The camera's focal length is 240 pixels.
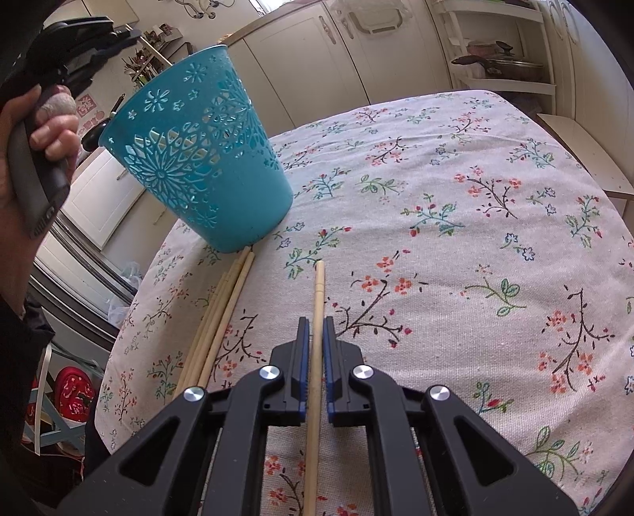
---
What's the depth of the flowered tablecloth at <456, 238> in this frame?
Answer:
12.7 cm
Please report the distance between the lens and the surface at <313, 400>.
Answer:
10.6 cm
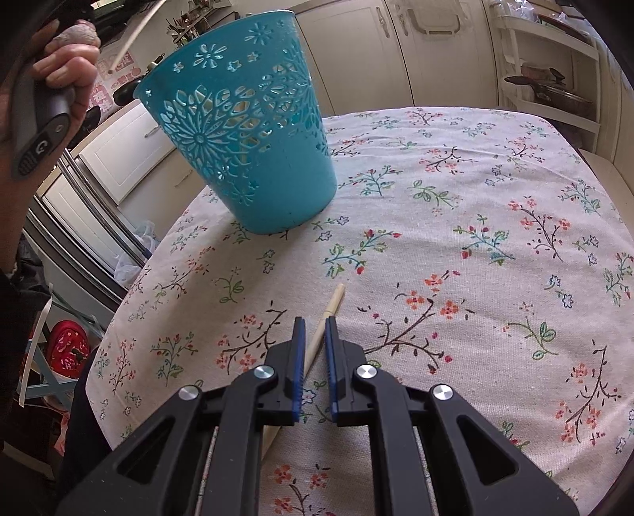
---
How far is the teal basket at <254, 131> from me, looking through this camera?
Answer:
12.8 cm
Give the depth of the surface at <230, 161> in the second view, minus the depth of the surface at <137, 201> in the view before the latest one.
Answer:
-82.6 cm
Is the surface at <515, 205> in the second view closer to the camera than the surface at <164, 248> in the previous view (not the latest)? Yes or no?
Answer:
yes
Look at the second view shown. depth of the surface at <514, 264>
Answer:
10.8 cm
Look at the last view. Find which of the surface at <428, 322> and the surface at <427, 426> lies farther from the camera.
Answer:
the surface at <428, 322>
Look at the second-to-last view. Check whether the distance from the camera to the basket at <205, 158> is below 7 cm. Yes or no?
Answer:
no
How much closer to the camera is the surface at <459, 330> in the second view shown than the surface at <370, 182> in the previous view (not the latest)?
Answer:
8.8 cm
